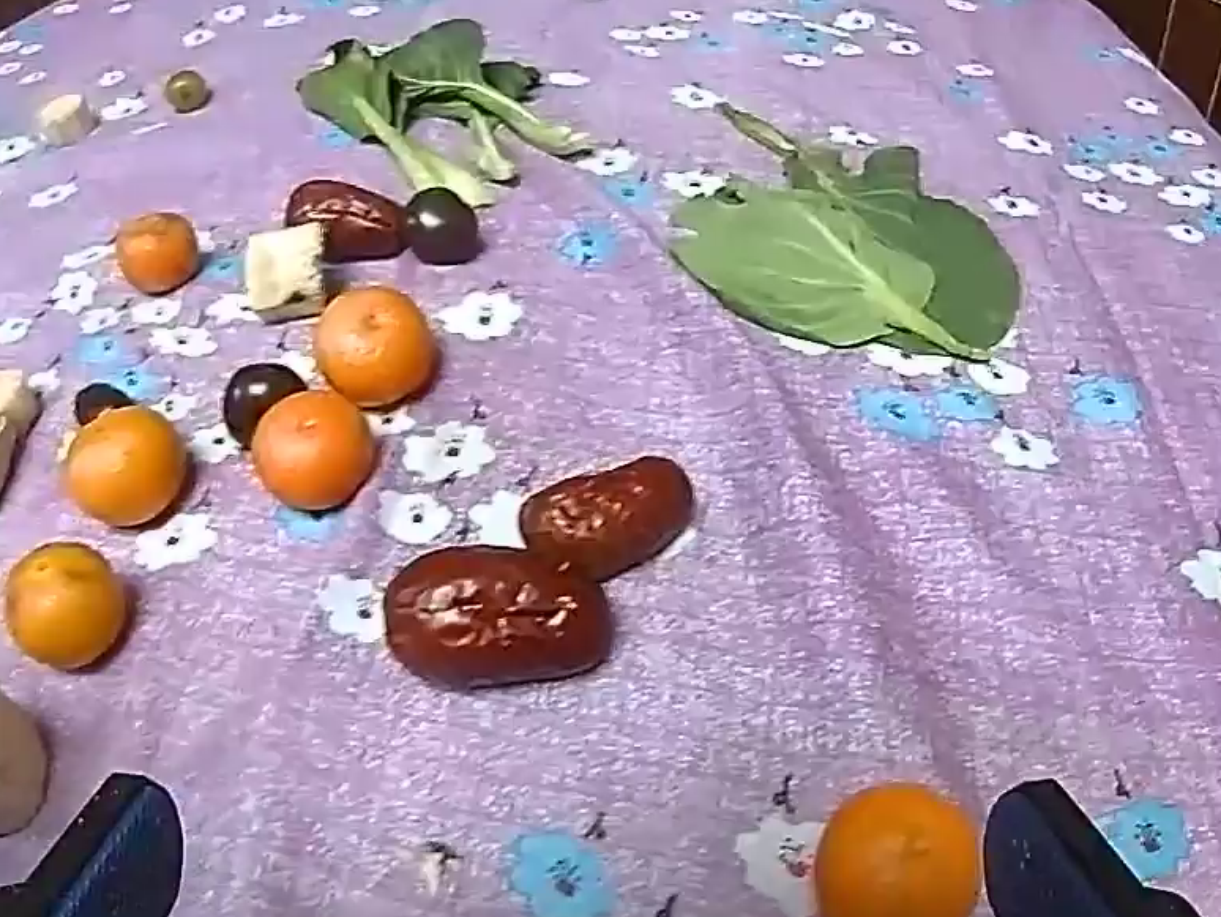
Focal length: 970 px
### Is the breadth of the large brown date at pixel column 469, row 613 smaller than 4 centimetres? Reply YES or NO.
YES

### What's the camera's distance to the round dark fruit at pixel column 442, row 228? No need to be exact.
30 centimetres

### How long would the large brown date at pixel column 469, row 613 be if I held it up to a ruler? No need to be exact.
5 centimetres

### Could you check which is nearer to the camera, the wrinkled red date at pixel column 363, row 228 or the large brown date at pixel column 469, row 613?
the large brown date

